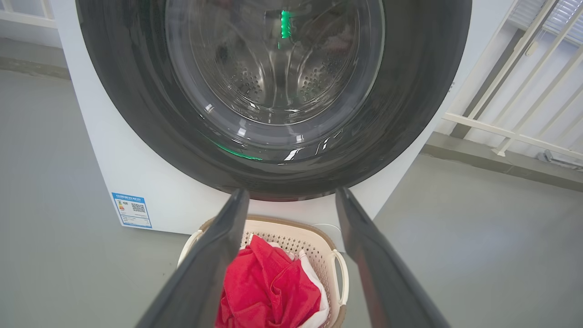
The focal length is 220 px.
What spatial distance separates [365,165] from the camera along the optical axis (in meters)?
0.386

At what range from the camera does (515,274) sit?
0.697 m

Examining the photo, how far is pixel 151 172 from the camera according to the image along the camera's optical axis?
441mm

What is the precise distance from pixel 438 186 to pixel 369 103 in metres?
0.930

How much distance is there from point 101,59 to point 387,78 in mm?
390

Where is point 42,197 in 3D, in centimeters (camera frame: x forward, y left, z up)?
(58.1, 68.6, -11.3)

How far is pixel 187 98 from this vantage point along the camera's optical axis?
0.353m

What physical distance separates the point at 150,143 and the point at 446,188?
46.78 inches

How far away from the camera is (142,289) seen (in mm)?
468

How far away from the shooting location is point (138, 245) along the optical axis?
1.779 ft

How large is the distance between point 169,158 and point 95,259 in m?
0.364

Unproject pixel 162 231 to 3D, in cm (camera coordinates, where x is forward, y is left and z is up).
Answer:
(58.3, 33.9, -19.8)

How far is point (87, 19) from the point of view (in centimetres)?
25.6

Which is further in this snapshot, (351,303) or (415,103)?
(351,303)

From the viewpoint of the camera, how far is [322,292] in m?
0.409

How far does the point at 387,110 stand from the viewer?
1.099 ft

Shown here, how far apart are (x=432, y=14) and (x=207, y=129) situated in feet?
1.151

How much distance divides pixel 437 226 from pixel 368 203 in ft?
1.659

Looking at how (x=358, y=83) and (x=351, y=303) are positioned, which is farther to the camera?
(x=351, y=303)

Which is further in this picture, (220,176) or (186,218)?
(186,218)

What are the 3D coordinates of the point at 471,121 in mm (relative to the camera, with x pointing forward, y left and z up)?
(1378, -1144, 226)
